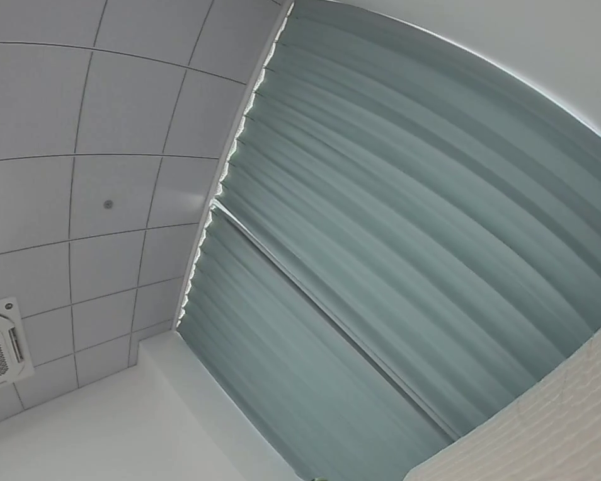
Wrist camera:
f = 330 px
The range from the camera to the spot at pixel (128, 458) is 2.3m.
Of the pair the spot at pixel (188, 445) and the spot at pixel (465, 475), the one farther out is the spot at pixel (188, 445).
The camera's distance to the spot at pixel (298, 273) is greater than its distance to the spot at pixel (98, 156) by 0.4m.
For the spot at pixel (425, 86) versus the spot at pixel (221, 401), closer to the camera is the spot at pixel (425, 86).
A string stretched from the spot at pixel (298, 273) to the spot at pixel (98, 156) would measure 1.5m.
